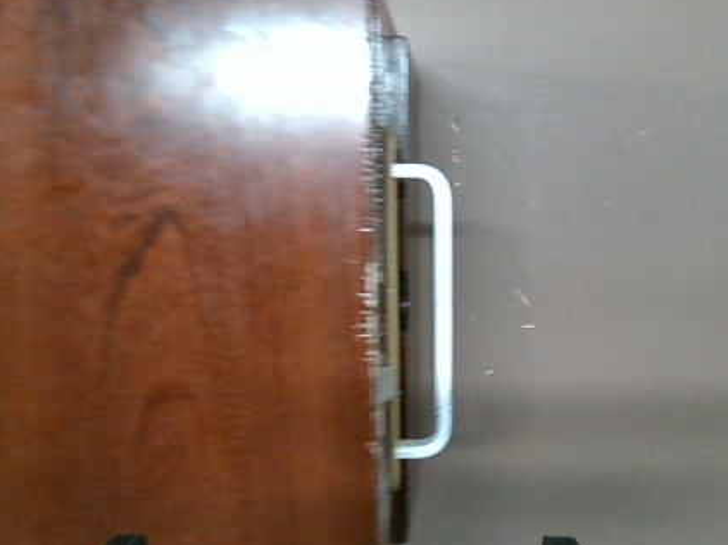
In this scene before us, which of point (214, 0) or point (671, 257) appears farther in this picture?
point (671, 257)

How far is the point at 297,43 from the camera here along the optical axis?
1.029ft

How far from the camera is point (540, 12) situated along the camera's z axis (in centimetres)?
49.6

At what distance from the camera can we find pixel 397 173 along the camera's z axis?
36.7 cm

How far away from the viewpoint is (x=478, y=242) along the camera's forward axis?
1.696ft

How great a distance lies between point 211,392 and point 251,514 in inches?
2.62

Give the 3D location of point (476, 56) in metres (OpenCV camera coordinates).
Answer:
(0.085, -0.162, 0.505)

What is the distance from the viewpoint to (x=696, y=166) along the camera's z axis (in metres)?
0.490

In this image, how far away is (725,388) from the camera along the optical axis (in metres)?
0.500

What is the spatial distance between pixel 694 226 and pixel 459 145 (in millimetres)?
187

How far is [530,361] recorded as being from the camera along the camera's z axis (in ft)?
1.704

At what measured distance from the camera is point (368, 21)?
30.9 centimetres

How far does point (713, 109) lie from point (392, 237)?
0.287 meters

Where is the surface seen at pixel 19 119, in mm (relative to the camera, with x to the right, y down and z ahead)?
(-168, -74, 335)

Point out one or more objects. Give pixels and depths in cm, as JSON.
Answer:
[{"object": "white handle", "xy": [444, 313], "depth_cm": 37.2}]

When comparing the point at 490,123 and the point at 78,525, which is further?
the point at 490,123

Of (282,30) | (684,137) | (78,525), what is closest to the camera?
(282,30)
